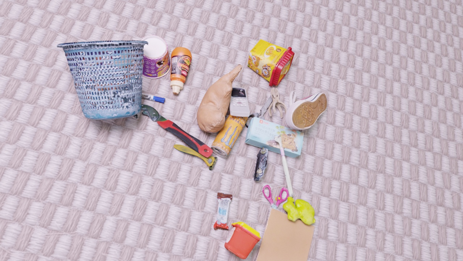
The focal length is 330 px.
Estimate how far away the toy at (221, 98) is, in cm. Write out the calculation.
Opposite edges: (238, 65), (217, 132)
Physical size ~ 21.0 cm
Size in pixels = sqrt((238 - 217)**2 + (132 - 65)**2) = 70 px
Depth = focal length * physical size / size in pixels = 330 * 21.0 / 70 = 99.0 cm
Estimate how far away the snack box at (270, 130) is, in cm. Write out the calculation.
Opposite edges: (247, 129), (302, 145)
Physical size ~ 17.6 cm
Size in pixels = sqrt((302 - 247)**2 + (145 - 129)**2) = 57 px
Depth = focal length * physical size / size in pixels = 330 * 17.6 / 57 = 101.9 cm
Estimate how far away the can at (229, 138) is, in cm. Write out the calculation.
Opposite edges: (238, 116), (216, 154)
Physical size ~ 13.1 cm
Size in pixels = sqrt((238 - 216)**2 + (154 - 116)**2) = 44 px
Depth = focal length * physical size / size in pixels = 330 * 13.1 / 44 = 98.2 cm
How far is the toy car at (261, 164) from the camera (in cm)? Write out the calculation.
Opposite edges: (263, 147), (258, 181)
Physical size ~ 10.2 cm
Size in pixels = sqrt((263 - 258)**2 + (181 - 147)**2) = 34 px
Depth = focal length * physical size / size in pixels = 330 * 10.2 / 34 = 99.0 cm
